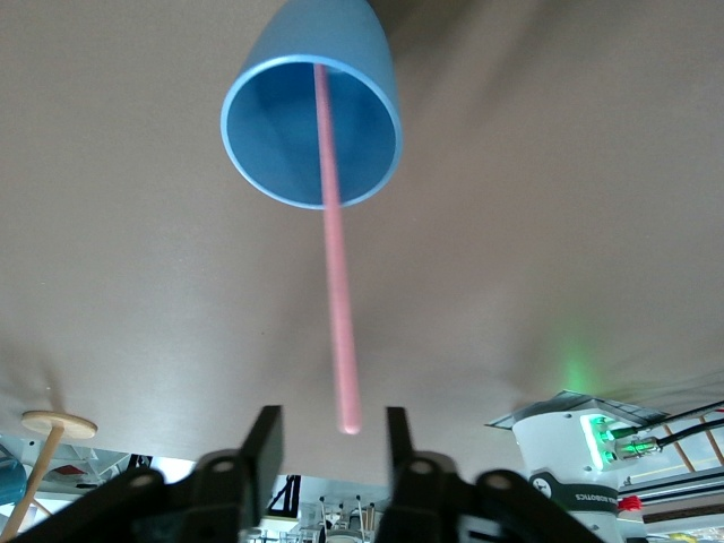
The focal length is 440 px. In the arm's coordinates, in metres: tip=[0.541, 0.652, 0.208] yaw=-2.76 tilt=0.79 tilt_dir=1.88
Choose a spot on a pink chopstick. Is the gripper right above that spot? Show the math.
Pink chopstick: at (341, 313)
Where the gripper would land: (366, 114)
Offset right in the picture ≈ 0.000 m
Offset up in the picture ≈ 0.024 m (measured in the arm's xy plane; from this camera angle, the point appears below the landing spot)
Picture right, in the arm's axes = (cos(yaw), sin(yaw)) = (cos(-2.76), sin(-2.76)) = (-0.928, -0.372)
Picture up, in the arm's axes = (-sin(yaw), cos(yaw)) = (0.372, -0.928)
Move = offset right · picture right + offset up · picture up = 0.000 · (-0.928, -0.372) + 0.024 · (0.372, -0.928) = (0.009, -0.022) m
Goal = tip + move = (0.541, 0.652) + (0.009, -0.022) = (0.550, 0.630) m
Distance to move = √(0.009² + (-0.022)²) = 0.024 m
Lined up (within 0.02 m)? 0.024 ≥ 0.02, so no
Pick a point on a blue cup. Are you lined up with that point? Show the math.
Blue cup: at (269, 106)
Where the gripper would land: (366, 114)
Offset right in the picture ≈ -0.046 m
Offset up in the picture ≈ 0.040 m
Picture right, in the arm's axes = (cos(yaw), sin(yaw)) = (cos(-2.76), sin(-2.76)) = (-0.928, -0.372)
Picture up, in the arm's axes = (-sin(yaw), cos(yaw)) = (0.372, -0.928)
Move = offset right · picture right + offset up · picture up = -0.046 · (-0.928, -0.372) + 0.040 · (0.372, -0.928) = (0.058, -0.020) m
Goal = tip + move = (0.541, 0.652) + (0.058, -0.020) = (0.599, 0.632) m
Distance to move = √(0.058² + (-0.020)²) = 0.061 m
Lined up (within 0.02 m)? 0.061 ≥ 0.02, so no
